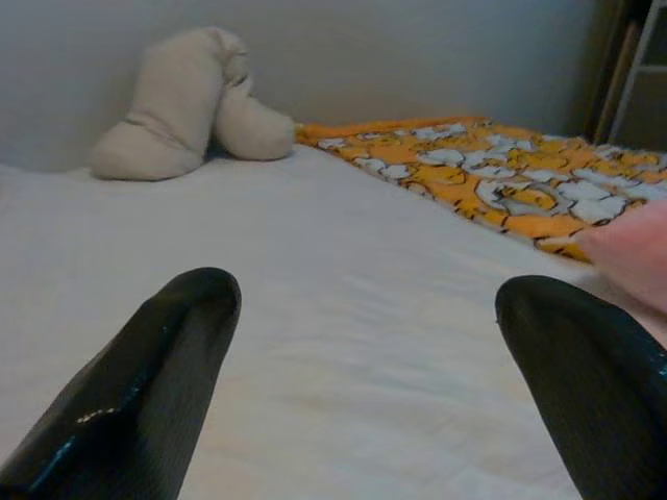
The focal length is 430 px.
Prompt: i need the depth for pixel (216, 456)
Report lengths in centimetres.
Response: I'd estimate 32.6 centimetres.

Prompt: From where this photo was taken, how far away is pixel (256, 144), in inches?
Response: Depth: 39.4 inches.

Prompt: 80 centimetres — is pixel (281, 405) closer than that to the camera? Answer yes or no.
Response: yes

